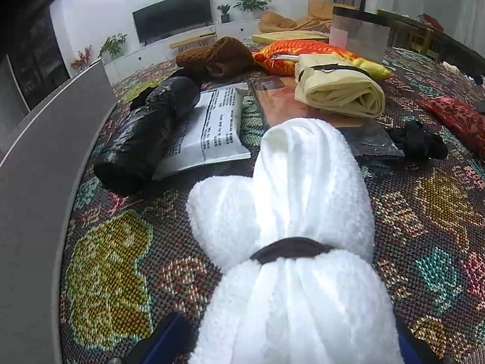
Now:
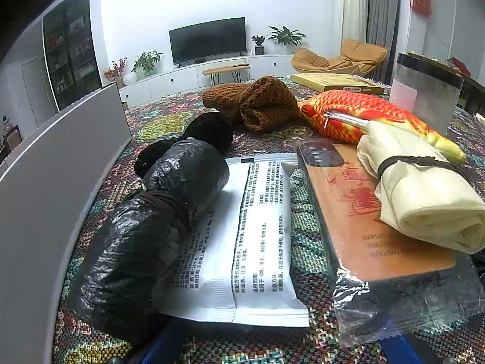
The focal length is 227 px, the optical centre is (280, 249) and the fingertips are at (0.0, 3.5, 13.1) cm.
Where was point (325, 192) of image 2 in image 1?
[267, 101]
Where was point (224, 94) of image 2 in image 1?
[193, 55]
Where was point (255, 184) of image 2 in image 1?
[216, 100]
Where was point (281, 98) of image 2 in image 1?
[237, 52]
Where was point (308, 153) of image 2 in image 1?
[258, 84]
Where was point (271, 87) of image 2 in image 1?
[228, 44]
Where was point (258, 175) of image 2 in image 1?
[218, 95]
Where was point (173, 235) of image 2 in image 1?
[167, 122]
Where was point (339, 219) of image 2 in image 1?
[275, 111]
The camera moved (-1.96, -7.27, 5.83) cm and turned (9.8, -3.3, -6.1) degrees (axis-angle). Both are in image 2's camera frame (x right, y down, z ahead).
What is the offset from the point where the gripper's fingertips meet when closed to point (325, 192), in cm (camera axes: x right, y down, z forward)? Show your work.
Same point in image 1: (267, 101)
Lens distortion: too large to triangulate
Depth by eye ≈ 15.6 cm
Right of the camera ≈ 3.2 cm
Down from the camera ≈ -4.1 cm
From the fingertips = (right, down, depth) - fingertips = (3.2, -4.1, 15.6) - (0.0, 3.5, 13.1) = (3.2, -7.6, 2.5) cm
Between the fingers? no
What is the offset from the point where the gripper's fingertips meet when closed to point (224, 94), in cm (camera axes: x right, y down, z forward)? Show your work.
Same point in image 1: (193, 55)
Lens distortion: too large to triangulate
Depth by eye ≈ 21.2 cm
Right of the camera ≈ -6.5 cm
Down from the camera ≈ -18.0 cm
From the fingertips = (right, down, depth) - fingertips = (-6.5, -18.0, 21.2) - (0.0, 3.5, 13.1) = (-6.5, -21.5, 8.1) cm
Between the fingers? no
